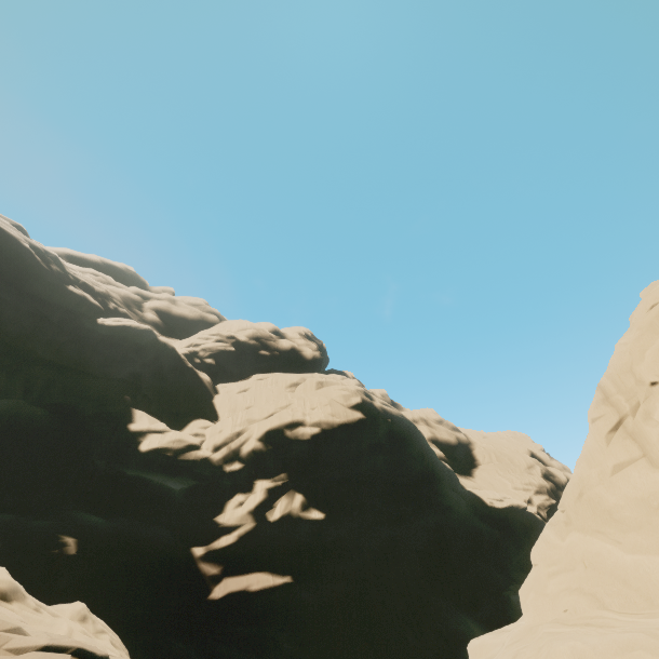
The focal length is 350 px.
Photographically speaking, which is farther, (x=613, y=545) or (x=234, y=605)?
(x=234, y=605)

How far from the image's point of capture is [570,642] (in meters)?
11.3

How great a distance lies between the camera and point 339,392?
49056 mm

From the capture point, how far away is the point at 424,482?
47728mm

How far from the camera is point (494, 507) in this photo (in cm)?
5546

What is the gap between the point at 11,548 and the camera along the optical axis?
2430 cm

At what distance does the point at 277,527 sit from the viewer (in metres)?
35.6

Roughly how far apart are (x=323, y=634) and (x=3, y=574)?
32291 mm

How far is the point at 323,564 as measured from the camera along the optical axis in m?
34.3

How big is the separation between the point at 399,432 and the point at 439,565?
1648 cm

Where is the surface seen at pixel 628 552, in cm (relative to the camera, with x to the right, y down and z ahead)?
(1214, 909, 1386)

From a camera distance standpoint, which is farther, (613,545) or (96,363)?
(96,363)

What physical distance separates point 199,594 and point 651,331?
120 ft

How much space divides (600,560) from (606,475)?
385cm

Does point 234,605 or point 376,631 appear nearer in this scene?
point 234,605

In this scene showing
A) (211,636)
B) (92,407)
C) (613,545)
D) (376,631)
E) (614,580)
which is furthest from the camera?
(92,407)

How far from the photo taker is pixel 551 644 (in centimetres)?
1197

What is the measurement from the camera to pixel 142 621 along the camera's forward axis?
25610 mm

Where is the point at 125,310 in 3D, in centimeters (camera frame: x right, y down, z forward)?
(-3921, -352, 6726)

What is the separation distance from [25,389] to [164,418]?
49.5 feet

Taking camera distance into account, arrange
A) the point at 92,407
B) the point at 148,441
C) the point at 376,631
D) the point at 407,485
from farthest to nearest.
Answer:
1. the point at 407,485
2. the point at 92,407
3. the point at 148,441
4. the point at 376,631

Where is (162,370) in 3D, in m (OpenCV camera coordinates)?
(-25.20, 6.22, 52.67)

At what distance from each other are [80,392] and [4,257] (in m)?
24.7
